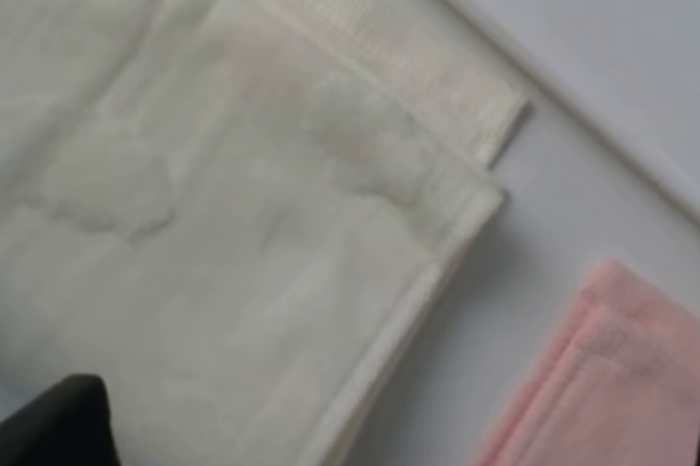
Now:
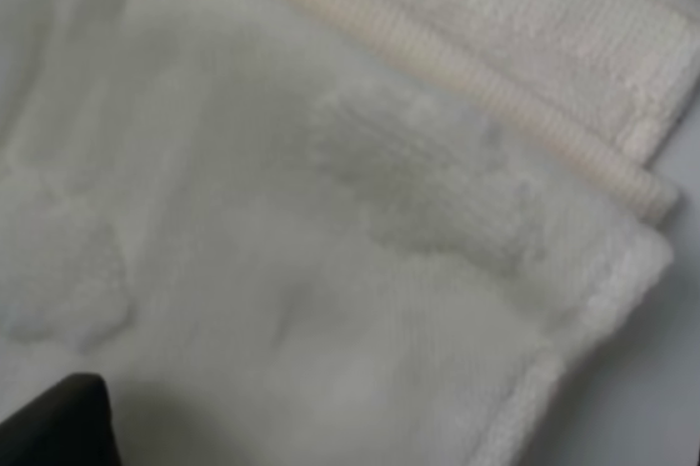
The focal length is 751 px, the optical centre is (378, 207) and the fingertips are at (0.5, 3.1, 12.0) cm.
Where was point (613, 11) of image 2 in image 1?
[470, 75]
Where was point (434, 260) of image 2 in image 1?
[367, 199]
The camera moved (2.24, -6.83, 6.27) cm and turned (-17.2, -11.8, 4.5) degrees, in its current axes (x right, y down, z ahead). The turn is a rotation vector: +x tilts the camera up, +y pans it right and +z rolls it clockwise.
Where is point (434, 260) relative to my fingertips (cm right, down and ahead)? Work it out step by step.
Same point in image 1: (367, 199)
Lens distortion: small
Corrected for the turn = (367, 199) rotated by (17.2, 11.8, -4.5) degrees = (518, -43)
Parallax in y = -43 - 260 = -303 px
Pixels from centre = -43 - 207 = -250 px
Depth = (focal length × move down - pixels from centre × move ahead) / parallax = (751 × (-6.83) - (-250) × 6.27) / (-303) = (-5129.33 - (-1567.5)) / (-303) = -3561.83 / (-303) = 11.8 cm
Right of the camera = (x - centre x) × depth / focal length = (434 - 378) × 11.8 / 751 = 0.9 cm
Down from the camera = (y - centre y) × depth / focal length = (260 - 207) × 11.8 / 751 = 0.8 cm
From the fingertips = (right, down, depth) - fingertips = (0.9, 0.8, 11.8) - (0.5, 3.1, 12.0) = (0.4, -2.3, -0.2) cm
Between the fingers? no
